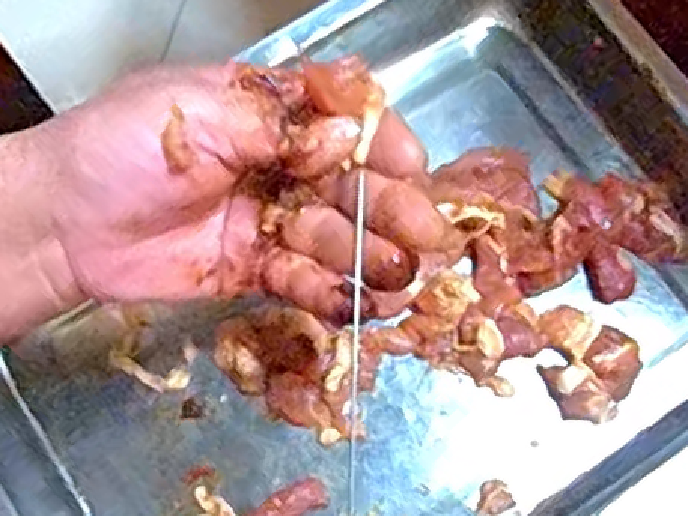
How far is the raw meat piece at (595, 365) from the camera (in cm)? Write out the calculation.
Opposite edges: (576, 308), (576, 420)
Real size ≈ 4.9 cm
Apparent size = 420 − 308 = 112 px
Focal length ≈ 850 px
Depth = focal length × real size ÷ apparent size = 850 × 4.9 ÷ 112 = 37.2 cm
